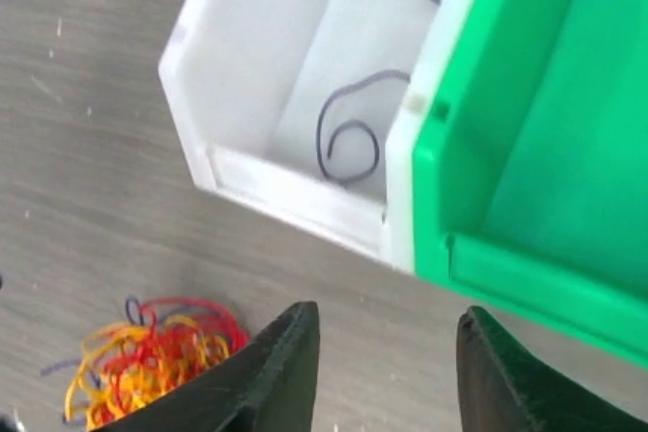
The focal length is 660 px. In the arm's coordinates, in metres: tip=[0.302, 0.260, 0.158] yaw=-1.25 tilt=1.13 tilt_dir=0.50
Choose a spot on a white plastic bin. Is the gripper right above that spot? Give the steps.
White plastic bin: at (308, 14)
Spot straight below the gripper: (507, 352)
Offset right in the picture ≈ -0.088 m
Offset up in the picture ≈ 0.167 m
Picture right, in the arm's axes = (cos(yaw), sin(yaw)) = (cos(-1.25), sin(-1.25)) = (0.315, -0.949)
Picture up, in the arm's axes = (-sin(yaw), cos(yaw)) = (0.949, 0.315)
Move = offset right · picture right + offset up · picture up = -0.088 · (0.315, -0.949) + 0.167 · (0.949, 0.315) = (0.131, 0.136) m
New position = tip + move = (0.302, 0.260) + (0.131, 0.136) = (0.433, 0.396) m
Distance to move = √(0.131² + 0.136²) = 0.189 m
Lined up (within 0.02 m)? 0.189 ≥ 0.02, so no
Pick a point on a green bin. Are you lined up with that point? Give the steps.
Green bin: at (633, 141)
Spot straight below the gripper: (507, 352)
Offset right in the picture ≈ 0.058 m
Offset up in the picture ≈ 0.085 m
Picture right, in the arm's axes = (cos(yaw), sin(yaw)) = (cos(-1.25), sin(-1.25)) = (0.315, -0.949)
Picture up, in the arm's axes = (-sin(yaw), cos(yaw)) = (0.949, 0.315)
Move = offset right · picture right + offset up · picture up = 0.058 · (0.315, -0.949) + 0.085 · (0.949, 0.315) = (0.099, -0.028) m
New position = tip + move = (0.302, 0.260) + (0.099, -0.028) = (0.401, 0.232) m
Distance to move = √(0.099² + (-0.028)²) = 0.103 m
Lined up (within 0.02 m)? 0.103 ≥ 0.02, so no
